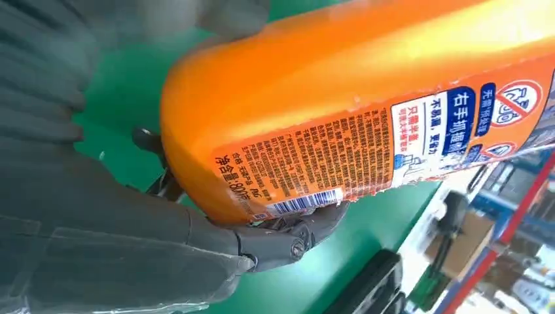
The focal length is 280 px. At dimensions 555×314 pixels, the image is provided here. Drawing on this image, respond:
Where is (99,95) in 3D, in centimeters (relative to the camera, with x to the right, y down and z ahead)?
(-10.5, -3.8, 16.5)

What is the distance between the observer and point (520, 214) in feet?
6.022

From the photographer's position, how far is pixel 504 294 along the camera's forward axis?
2.854 metres

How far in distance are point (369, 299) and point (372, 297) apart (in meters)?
0.014

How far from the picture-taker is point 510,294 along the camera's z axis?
2.826 metres

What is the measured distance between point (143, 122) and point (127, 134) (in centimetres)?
1.3

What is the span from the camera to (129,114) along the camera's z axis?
0.180 meters

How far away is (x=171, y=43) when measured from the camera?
0.581ft

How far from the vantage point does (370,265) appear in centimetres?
59.3

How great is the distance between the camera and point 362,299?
55.9 cm

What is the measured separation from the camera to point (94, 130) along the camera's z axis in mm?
172

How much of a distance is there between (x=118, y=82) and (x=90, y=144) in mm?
42

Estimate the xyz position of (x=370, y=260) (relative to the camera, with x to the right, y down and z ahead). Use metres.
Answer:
(0.197, 0.215, 0.600)

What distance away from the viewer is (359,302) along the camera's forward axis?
55.8cm

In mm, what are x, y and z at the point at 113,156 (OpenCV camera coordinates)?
(-108, -2, 186)
